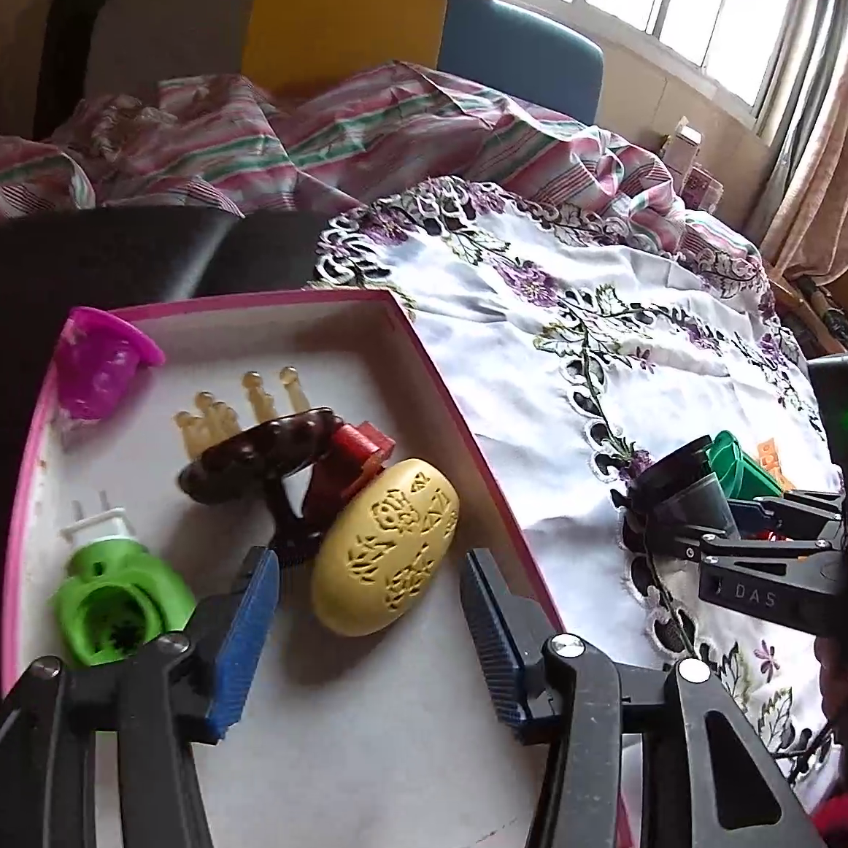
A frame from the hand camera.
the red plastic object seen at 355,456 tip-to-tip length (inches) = 1.7
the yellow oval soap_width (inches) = 1.6
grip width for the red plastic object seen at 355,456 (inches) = 0.7
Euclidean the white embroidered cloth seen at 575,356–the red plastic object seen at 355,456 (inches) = 9.0
